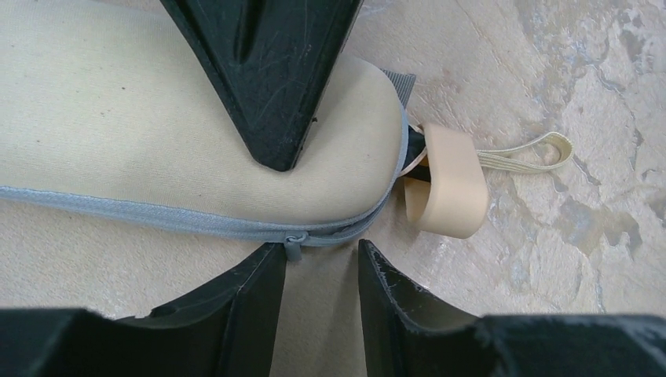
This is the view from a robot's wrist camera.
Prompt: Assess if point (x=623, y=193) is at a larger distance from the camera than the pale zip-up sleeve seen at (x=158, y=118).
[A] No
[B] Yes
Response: [B]

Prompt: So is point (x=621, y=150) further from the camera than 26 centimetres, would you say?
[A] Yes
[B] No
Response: [B]

